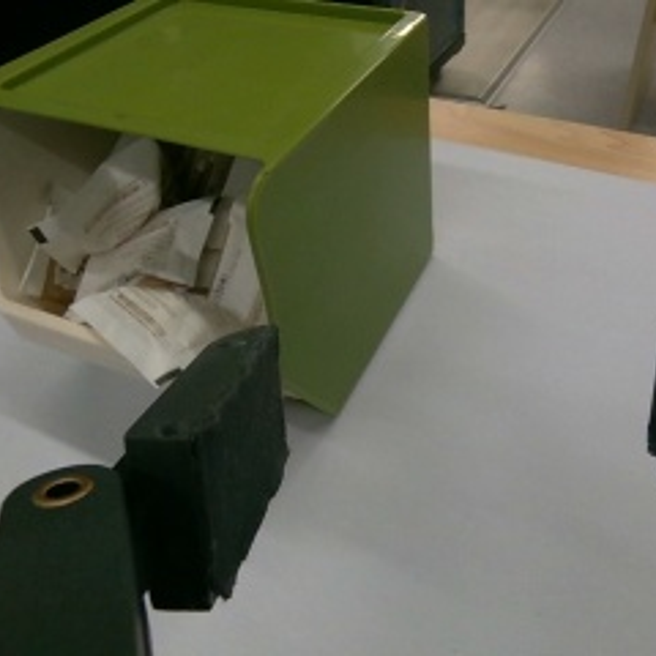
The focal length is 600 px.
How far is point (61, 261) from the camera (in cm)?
23.0
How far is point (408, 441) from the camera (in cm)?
25.4
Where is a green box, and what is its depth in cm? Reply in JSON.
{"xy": [282, 83], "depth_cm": 21.0}
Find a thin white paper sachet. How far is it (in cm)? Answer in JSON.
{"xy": [86, 225], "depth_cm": 22.6}
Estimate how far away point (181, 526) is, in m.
0.070
